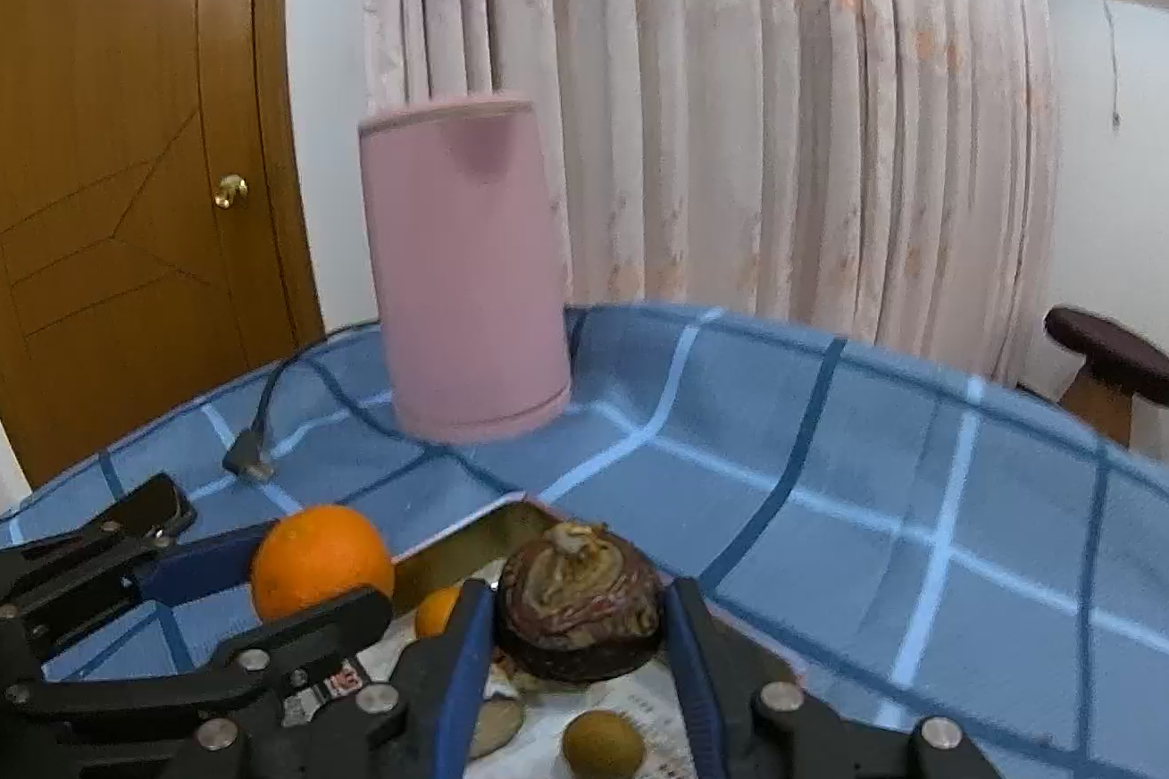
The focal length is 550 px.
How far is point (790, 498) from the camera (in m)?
0.304
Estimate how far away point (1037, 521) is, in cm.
23.5
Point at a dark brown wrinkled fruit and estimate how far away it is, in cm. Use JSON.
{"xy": [579, 597], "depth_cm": 11.0}
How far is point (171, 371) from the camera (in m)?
0.861
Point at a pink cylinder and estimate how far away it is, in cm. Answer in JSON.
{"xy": [455, 186], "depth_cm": 28.8}
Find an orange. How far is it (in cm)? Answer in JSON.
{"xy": [321, 553], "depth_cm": 14.0}
